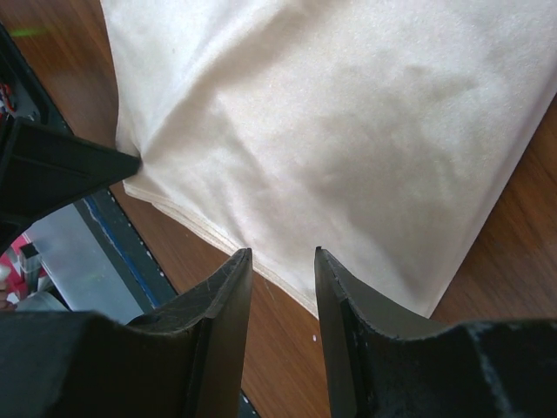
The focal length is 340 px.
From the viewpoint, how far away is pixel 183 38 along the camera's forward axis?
7.34 inches

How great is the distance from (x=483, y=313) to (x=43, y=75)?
1.376ft

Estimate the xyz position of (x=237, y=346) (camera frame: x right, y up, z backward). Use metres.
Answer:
(-0.015, -0.041, -0.106)

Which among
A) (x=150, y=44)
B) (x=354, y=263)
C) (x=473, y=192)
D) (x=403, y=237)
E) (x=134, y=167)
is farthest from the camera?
(x=134, y=167)

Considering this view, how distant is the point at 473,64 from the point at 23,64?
423 mm

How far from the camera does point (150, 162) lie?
0.849 ft

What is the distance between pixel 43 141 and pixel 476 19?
0.804 ft

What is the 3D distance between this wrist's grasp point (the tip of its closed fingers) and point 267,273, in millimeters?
84

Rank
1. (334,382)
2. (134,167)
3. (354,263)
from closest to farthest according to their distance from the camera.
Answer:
1. (334,382)
2. (354,263)
3. (134,167)

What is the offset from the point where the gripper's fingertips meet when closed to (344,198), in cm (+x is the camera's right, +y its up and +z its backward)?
(2.9, 2.6, -1.4)

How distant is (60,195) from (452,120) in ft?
0.790

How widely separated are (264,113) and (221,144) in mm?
42

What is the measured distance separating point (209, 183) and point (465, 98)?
0.159 m

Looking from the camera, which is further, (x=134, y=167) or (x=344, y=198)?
(x=134, y=167)

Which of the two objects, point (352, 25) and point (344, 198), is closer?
point (352, 25)

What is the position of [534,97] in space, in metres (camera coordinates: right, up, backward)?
(0.075, 0.035, -0.102)

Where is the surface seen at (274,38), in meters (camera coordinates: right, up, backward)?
(-0.005, 0.078, -0.150)

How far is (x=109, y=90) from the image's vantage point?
0.265 meters

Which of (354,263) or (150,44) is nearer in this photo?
(354,263)

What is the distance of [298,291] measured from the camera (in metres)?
0.215

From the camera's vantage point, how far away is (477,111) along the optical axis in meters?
0.113

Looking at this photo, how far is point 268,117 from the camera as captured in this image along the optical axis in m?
0.172

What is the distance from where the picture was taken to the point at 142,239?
0.349 metres

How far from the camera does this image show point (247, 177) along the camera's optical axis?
7.93 inches

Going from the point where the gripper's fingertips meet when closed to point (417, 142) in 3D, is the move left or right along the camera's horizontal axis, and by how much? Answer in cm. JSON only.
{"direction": "right", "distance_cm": 5.2}

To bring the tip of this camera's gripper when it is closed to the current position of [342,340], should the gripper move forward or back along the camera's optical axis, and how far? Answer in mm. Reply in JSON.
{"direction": "back", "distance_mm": 71}

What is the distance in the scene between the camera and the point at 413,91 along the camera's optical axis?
123 mm
